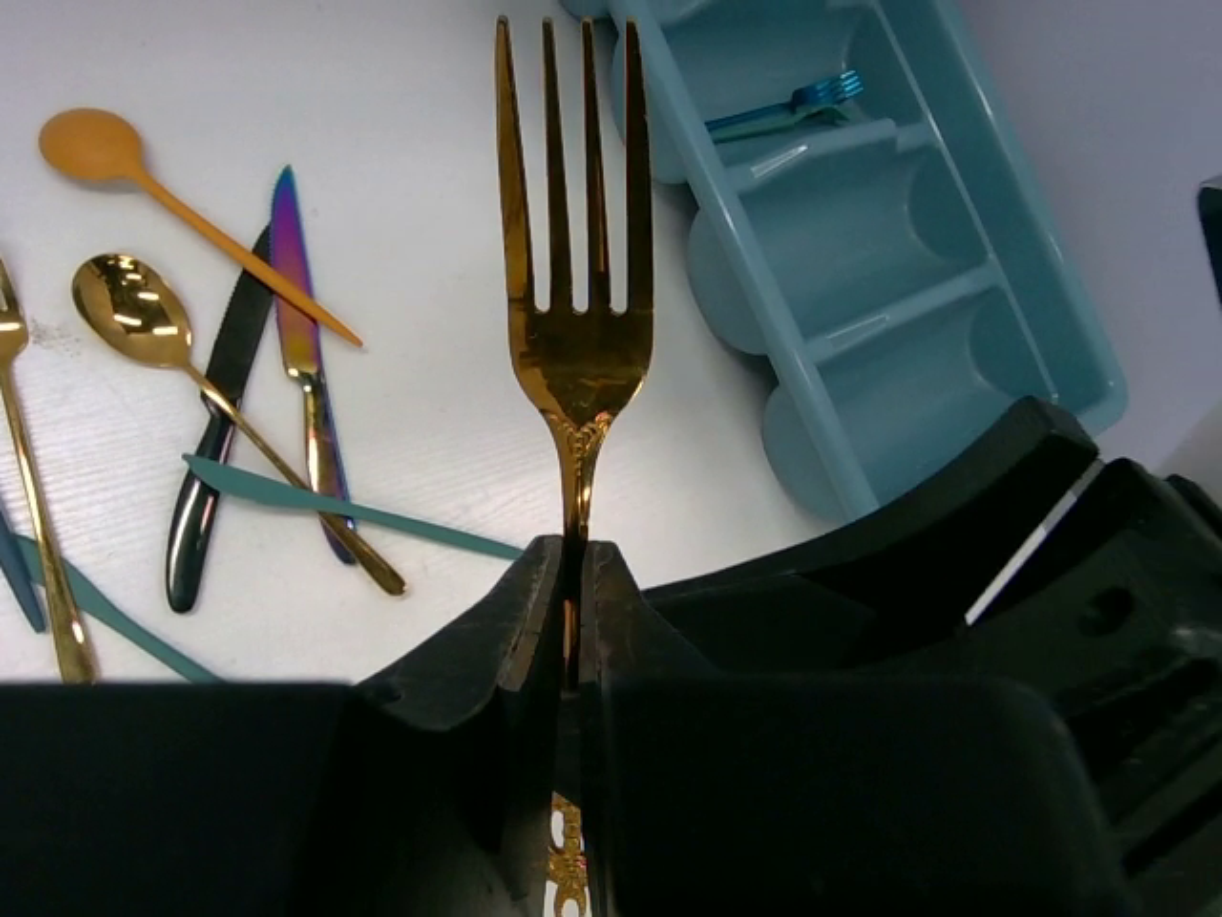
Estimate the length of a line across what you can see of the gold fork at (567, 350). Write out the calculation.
Physical size ≈ 2.5 cm
Edges: (512, 354), (651, 346)
Size in pixels = √((651 − 512)² + (354 − 346)²) = 139 px
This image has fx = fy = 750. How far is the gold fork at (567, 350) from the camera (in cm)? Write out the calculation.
Depth = focal length × physical size / size in pixels = 750 × 2.5 / 139 = 13.5 cm
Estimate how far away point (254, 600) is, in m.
0.353
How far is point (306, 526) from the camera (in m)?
0.370
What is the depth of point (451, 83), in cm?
45.5
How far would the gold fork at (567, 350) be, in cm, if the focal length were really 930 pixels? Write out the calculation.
Depth = focal length × physical size / size in pixels = 930 × 2.5 / 139 = 16.7 cm
